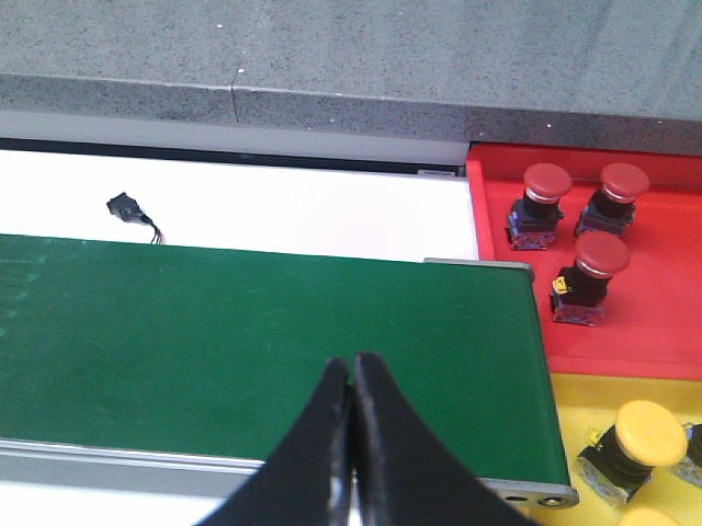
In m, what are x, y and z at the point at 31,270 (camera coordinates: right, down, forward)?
(-0.217, 0.014, 0.374)

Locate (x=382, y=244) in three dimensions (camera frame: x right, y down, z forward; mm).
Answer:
(31, -5, 493)

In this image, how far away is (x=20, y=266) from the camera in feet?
1.233

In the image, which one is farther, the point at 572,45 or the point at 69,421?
the point at 572,45

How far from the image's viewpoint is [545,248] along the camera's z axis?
488mm

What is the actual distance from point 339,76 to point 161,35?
185mm

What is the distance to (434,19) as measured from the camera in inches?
22.68

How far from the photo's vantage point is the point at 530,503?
0.986ft

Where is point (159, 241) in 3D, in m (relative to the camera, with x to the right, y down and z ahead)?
(-0.168, -0.008, 0.483)

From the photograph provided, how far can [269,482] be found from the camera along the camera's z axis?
0.227 ft

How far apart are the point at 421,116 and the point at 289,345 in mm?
254

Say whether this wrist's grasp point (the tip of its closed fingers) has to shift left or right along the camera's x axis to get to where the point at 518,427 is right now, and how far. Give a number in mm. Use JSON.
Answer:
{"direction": "right", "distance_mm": 95}

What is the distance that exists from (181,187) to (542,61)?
14.62 inches

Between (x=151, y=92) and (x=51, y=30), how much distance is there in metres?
0.144

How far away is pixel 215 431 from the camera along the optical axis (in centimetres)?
30.6

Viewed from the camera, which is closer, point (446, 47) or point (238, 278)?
point (238, 278)

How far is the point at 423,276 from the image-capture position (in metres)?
0.380

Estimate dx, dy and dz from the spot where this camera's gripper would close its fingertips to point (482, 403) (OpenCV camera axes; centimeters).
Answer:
(7.6, 5.9, 20.5)

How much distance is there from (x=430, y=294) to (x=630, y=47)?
372 millimetres

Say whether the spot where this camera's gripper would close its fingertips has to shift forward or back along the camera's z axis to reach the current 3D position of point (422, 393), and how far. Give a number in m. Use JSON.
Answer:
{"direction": "forward", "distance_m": 0.208}

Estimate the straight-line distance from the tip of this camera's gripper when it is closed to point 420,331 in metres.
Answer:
0.241

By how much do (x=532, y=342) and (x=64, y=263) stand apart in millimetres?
321

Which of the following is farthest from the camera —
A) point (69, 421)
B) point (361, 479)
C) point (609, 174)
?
point (609, 174)

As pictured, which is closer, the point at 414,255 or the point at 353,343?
the point at 353,343

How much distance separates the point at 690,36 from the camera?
56.8 centimetres

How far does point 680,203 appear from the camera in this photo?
0.535 m

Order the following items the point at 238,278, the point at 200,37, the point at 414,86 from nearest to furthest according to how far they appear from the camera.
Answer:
the point at 238,278 < the point at 414,86 < the point at 200,37
